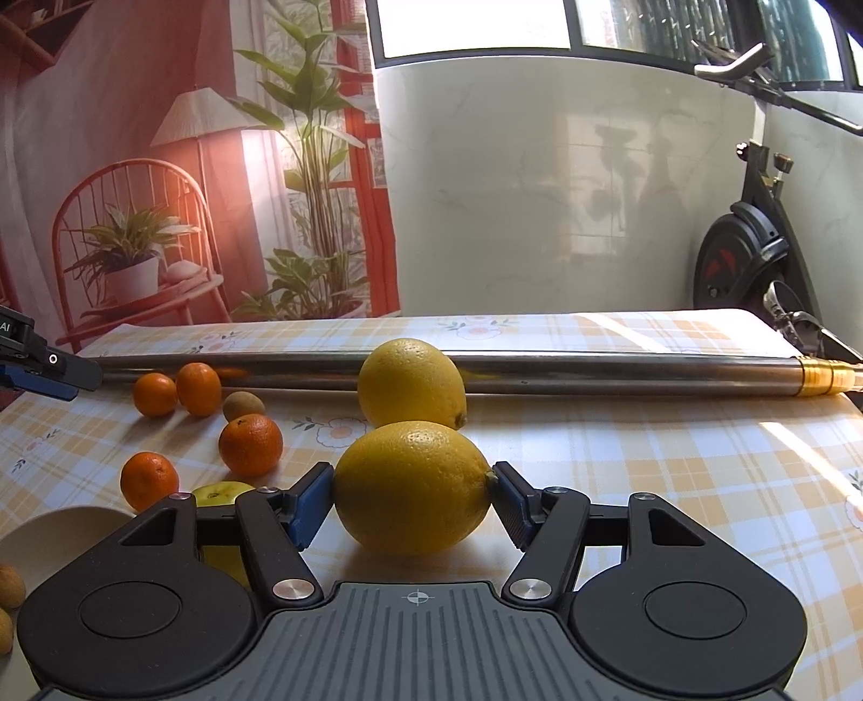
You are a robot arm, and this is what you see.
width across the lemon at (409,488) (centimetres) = 5
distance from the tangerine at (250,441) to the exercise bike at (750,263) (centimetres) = 107
